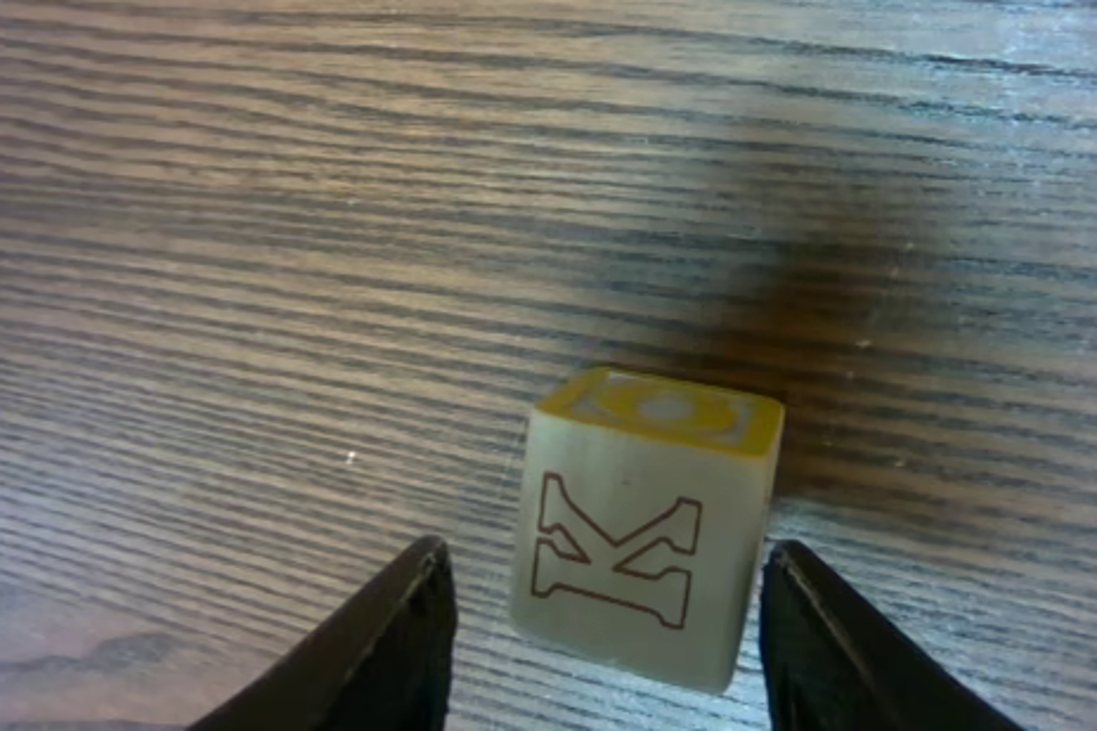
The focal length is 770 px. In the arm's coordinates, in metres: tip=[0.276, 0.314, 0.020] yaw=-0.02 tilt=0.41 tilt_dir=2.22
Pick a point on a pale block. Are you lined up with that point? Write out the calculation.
Pale block: pixel (648, 445)
Where the gripper would land: (600, 584)
Error right in the picture ≈ 0.006 m
Error up in the picture ≈ 0.018 m
Picture right, in the arm's axes = (cos(yaw), sin(yaw)) = (cos(-0.02), sin(-0.02)) = (1.000, -0.020)
Picture up, in the arm's axes = (-sin(yaw), cos(yaw)) = (0.020, 1.000)
Move = error right × picture right + error up × picture up = 0.006 × (1.000, -0.020) + 0.018 × (0.020, 1.000) = (0.006, 0.018) m
New position = tip + move = (0.276, 0.314) + (0.006, 0.018) = (0.282, 0.332) m
Length of the move = √(0.006² + 0.018²) = 0.019 m
Lined up (within 0.02 m)? 0.019 < 0.02, so yes
